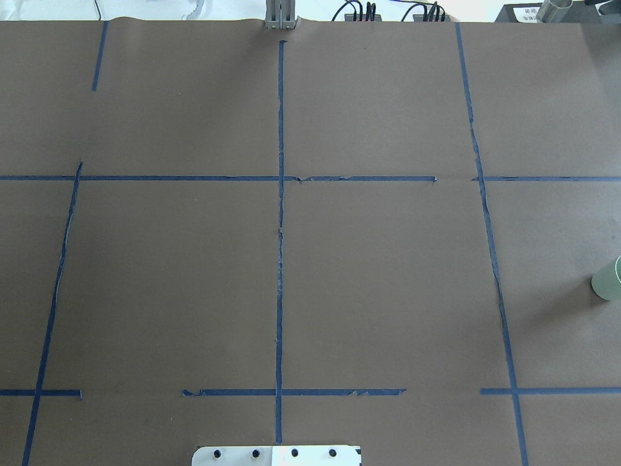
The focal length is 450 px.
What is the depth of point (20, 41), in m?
1.020
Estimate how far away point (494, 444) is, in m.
0.731
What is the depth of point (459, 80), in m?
0.982
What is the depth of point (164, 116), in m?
0.942
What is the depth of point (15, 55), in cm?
99.8
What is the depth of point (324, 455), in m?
0.710
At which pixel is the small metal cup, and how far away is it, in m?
(551, 11), 1.076 m
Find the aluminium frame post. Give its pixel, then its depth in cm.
(279, 14), 99.0 cm
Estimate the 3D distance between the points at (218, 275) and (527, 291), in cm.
56.3
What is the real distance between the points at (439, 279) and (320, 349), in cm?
25.2
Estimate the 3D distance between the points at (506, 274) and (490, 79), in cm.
44.0
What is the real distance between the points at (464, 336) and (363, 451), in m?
0.262
